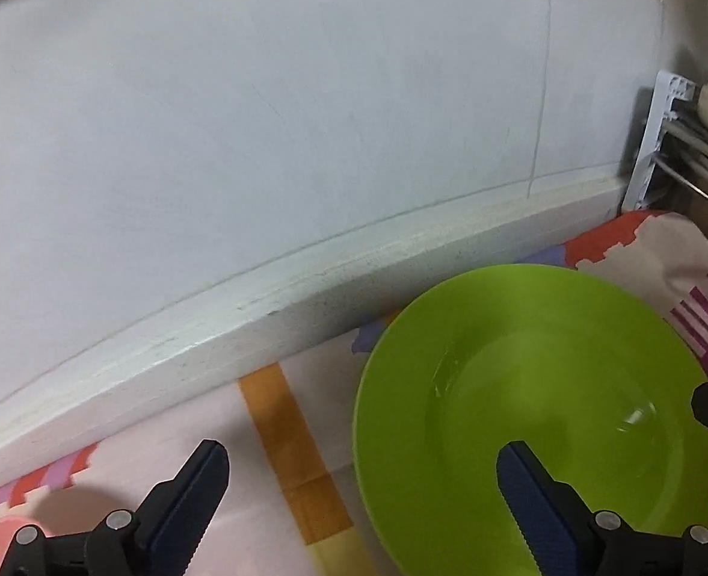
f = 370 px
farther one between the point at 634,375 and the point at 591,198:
the point at 591,198
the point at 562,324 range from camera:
20cm
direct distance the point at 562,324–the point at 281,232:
17cm
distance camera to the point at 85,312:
15cm
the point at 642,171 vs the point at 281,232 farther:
the point at 642,171
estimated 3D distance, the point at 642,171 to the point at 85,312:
41cm
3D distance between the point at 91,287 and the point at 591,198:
34cm
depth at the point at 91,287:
14cm
